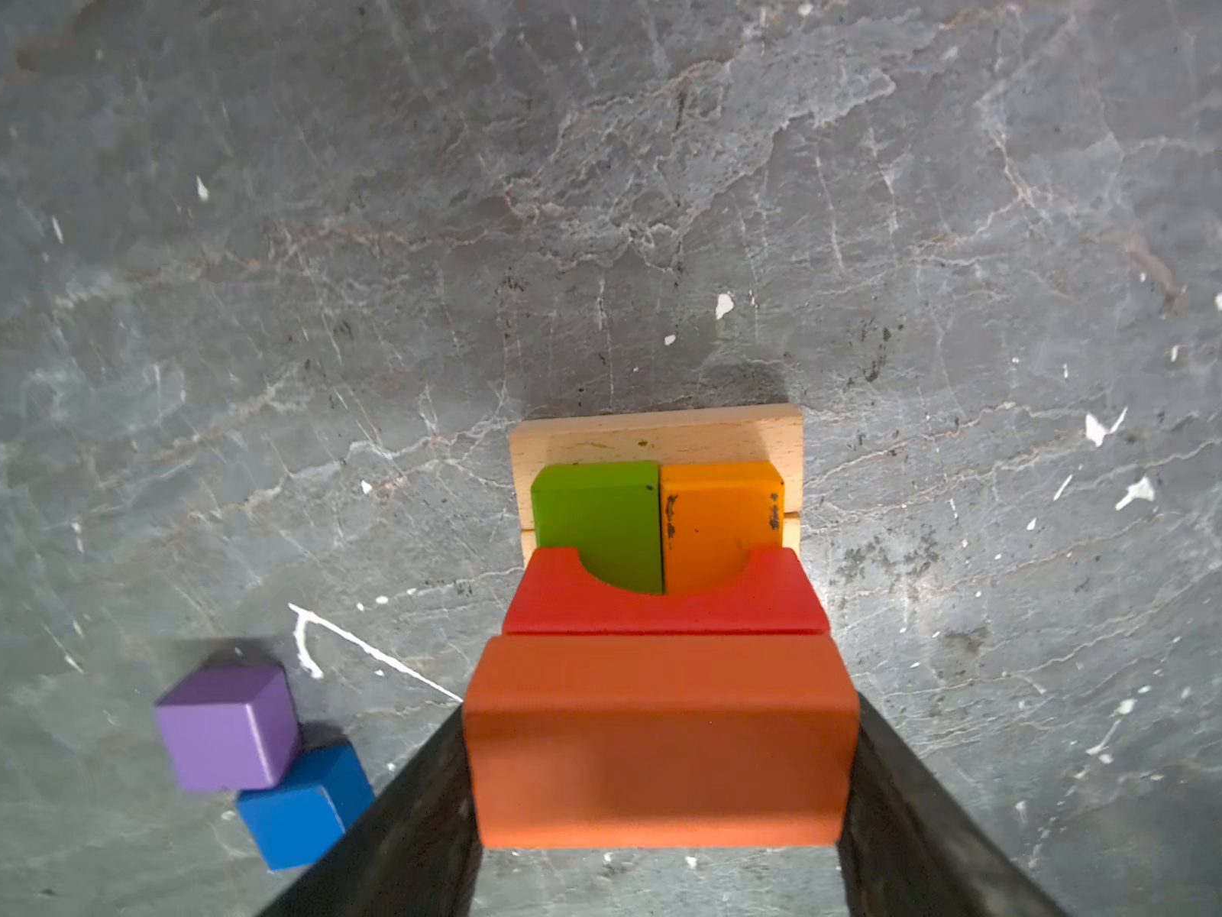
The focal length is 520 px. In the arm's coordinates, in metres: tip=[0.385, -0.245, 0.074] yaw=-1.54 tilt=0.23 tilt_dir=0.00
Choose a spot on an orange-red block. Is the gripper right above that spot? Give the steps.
Orange-red block: pixel (660, 738)
Spot straight below the gripper: (657, 731)
Gap right in the picture ≈ 0.001 m
Gap up in the picture ≈ 0.011 m
Picture right, in the arm's axes = (cos(yaw), sin(yaw)) = (cos(-1.54), sin(-1.54)) = (0.031, -1.000)
Picture up, in the arm's axes = (-sin(yaw), cos(yaw)) = (1.000, 0.031)
Move = gap right × picture right + gap up × picture up = 0.001 × (0.031, -1.000) + 0.011 × (1.000, 0.031) = (0.011, -0.001) m
New position = tip + move = (0.385, -0.245) + (0.011, -0.001) = (0.396, -0.246) m
Length of the move = √(0.011² + (-0.001)²) = 0.011 m
Lined up (within 0.02 m)? 0.011 < 0.02, so yes
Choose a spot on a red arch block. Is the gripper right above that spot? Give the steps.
Red arch block: pixel (660, 612)
Spot straight below the gripper: (657, 731)
Gap right in the picture ≈ 0.002 m
Gap up in the picture ≈ 0.019 m
Picture right, in the arm's axes = (cos(yaw), sin(yaw)) = (cos(-1.54), sin(-1.54)) = (0.031, -1.000)
Picture up, in the arm's axes = (-sin(yaw), cos(yaw)) = (1.000, 0.031)
Move = gap right × picture right + gap up × picture up = 0.002 × (0.031, -1.000) + 0.019 × (1.000, 0.031) = (0.019, -0.001) m
New position = tip + move = (0.385, -0.245) + (0.019, -0.001) = (0.404, -0.246) m
Length of the move = √(0.019² + (-0.001)²) = 0.019 m
Lined up (within 0.02 m)? 0.019 < 0.02, so yes
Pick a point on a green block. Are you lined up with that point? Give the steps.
Green block: pixel (596, 516)
Spot straight below the gripper: (657, 731)
Gap right in the picture ≈ -0.013 m
Gap up in the picture ≈ 0.026 m
Picture right, in the arm's axes = (cos(yaw), sin(yaw)) = (cos(-1.54), sin(-1.54)) = (0.031, -1.000)
Picture up, in the arm's axes = (-sin(yaw), cos(yaw)) = (1.000, 0.031)
Move = gap right × picture right + gap up × picture up = -0.013 × (0.031, -1.000) + 0.026 × (1.000, 0.031) = (0.026, 0.014) m
New position = tip + move = (0.385, -0.245) + (0.026, 0.014) = (0.411, -0.231) m
Length of the move = √(0.026² + 0.014²) = 0.030 m
Lined up (within 0.02 m)? 0.030 ≥ 0.02, so no
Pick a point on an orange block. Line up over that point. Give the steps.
Orange block: pixel (719, 516)
Spot straight below the gripper: (657, 731)
Gap right in the picture ≈ 0.015 m
Gap up in the picture ≈ 0.027 m
Picture right, in the arm's axes = (cos(yaw), sin(yaw)) = (cos(-1.54), sin(-1.54)) = (0.031, -1.000)
Picture up, in the arm's axes = (-sin(yaw), cos(yaw)) = (1.000, 0.031)
Move = gap right × picture right + gap up × picture up = 0.015 × (0.031, -1.000) + 0.027 × (1.000, 0.031) = (0.027, -0.014) m
New position = tip + move = (0.385, -0.245) + (0.027, -0.014) = (0.412, -0.259) m
Length of the move = √(0.027² + (-0.014)²) = 0.030 m
Lined up before the move (within 0.02 m)? 0.030 ≥ 0.02, so no
